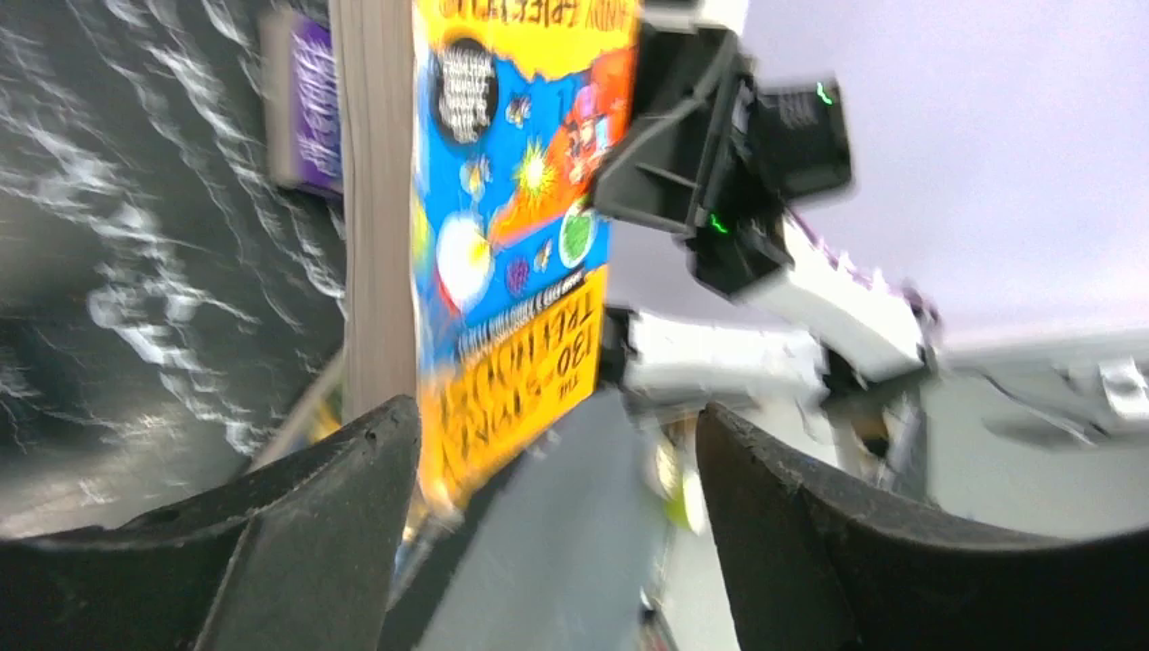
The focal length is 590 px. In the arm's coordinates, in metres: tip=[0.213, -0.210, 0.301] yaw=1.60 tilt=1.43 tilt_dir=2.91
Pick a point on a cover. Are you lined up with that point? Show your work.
Cover: pixel (525, 61)
Going straight down, the gripper lands at: (30, 480)
Gap right in the image ≈ -0.015 m, ignoring height (the point only appears right of the landing spot because of the viewpoint)
Gap up in the image ≈ 0.104 m
Image right, in the arm's axes = (cos(yaw), sin(yaw)) = (cos(1.60), sin(1.60)) = (-0.029, 1.000)
Image up, in the arm's axes = (-sin(yaw), cos(yaw)) = (-1.000, -0.029)
Move = gap right × image right + gap up × image up = -0.015 × (-0.029, 1.000) + 0.104 × (-1.000, -0.029) = (-0.104, -0.018) m
Target = tip + move = (0.213, -0.210) + (-0.104, -0.018) = (0.109, -0.228) m
Length of the move = √((-0.104)² + (-0.018)²) = 0.106 m
Lined up (within 0.02 m)? 0.106 ≥ 0.02, so no
